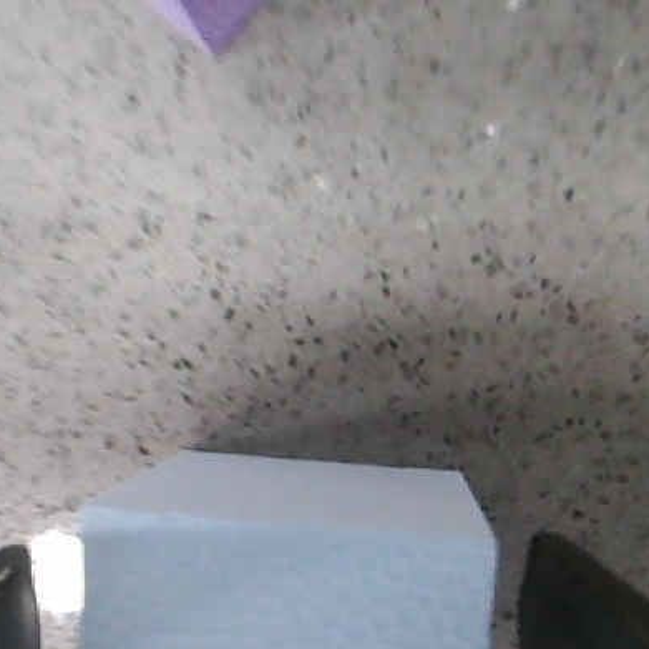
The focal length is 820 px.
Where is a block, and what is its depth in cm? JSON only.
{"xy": [286, 623], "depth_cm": 11.7}
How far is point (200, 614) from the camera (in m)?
0.118
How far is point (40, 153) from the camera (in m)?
0.180
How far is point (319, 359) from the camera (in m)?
0.174
